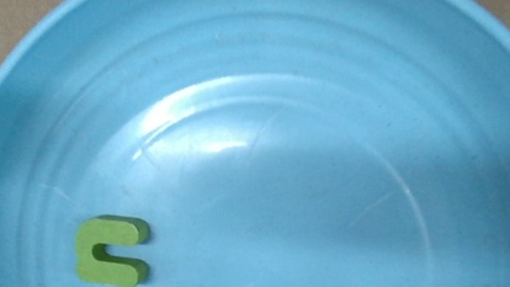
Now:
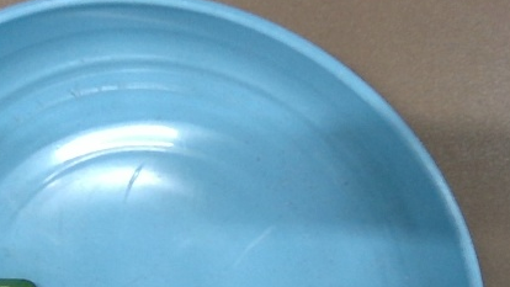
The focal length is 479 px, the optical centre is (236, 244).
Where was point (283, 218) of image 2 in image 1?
[404, 185]
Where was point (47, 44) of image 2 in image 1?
out of view
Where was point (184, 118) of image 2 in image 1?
[321, 76]
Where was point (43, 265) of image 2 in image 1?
[159, 207]
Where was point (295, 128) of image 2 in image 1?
[433, 96]
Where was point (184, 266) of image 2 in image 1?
[297, 222]
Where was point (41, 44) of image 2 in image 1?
out of view
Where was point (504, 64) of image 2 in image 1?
out of view
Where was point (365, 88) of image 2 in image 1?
out of view
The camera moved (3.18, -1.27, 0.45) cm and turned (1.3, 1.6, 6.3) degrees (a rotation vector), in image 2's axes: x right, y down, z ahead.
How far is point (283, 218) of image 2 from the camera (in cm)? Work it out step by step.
In image 1: (404, 185)
Lens distortion: small
Corrected for the turn = (404, 185) rotated by (-1.3, -1.6, -6.3) degrees = (382, 179)
Disparity in x = 382 - 283 = 99 px
Pixels from centre = 382 - 236 = 146 px
Depth = (focal length * move right - pixels from centre * move ahead) / disparity = (479 * 3.18 - 146 * 0.45) / 99 = (1523.22 - 65.7) / 99 = 1457.52 / 99 = 14.7 cm
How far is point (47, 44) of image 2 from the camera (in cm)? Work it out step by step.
In image 1: out of view, so can't triangulate
Estimated depth ≈ 12.9 cm
